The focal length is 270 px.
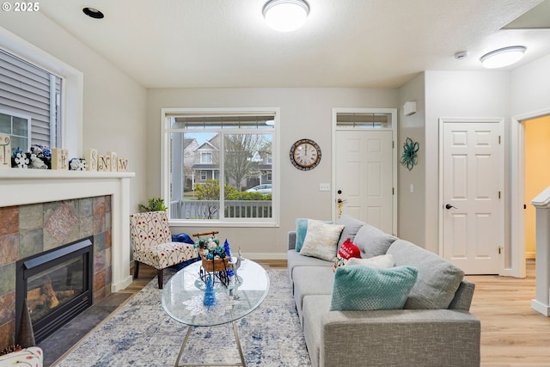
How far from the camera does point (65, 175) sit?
2.20 metres

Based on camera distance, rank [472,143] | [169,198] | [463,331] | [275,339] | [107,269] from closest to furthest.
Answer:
[463,331], [275,339], [107,269], [472,143], [169,198]

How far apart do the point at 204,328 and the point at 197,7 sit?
262 centimetres

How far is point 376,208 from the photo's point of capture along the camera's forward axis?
4.19 metres

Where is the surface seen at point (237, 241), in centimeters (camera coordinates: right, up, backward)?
(-58, -91, -419)

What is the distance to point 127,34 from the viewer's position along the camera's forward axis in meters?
2.60

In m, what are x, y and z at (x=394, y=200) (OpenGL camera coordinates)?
(1.85, -0.27, -4.16)

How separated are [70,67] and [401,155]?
4210mm

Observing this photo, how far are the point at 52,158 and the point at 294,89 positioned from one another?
3.12 meters

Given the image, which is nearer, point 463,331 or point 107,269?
point 463,331

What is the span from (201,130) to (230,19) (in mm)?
2148

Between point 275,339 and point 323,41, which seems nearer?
point 275,339

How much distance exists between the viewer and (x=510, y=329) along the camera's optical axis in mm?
2240

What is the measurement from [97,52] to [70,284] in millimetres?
2422

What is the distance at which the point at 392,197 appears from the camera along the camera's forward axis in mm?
4176

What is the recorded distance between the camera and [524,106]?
3.26 metres

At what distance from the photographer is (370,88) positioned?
4.14m

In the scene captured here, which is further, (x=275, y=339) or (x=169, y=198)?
(x=169, y=198)

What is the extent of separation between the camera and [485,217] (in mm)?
3502

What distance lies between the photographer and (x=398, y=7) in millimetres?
2166

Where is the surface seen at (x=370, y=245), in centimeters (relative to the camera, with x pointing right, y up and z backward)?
(80, -52, -224)

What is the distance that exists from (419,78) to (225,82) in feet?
8.75

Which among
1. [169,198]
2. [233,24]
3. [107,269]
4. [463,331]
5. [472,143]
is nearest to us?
[463,331]
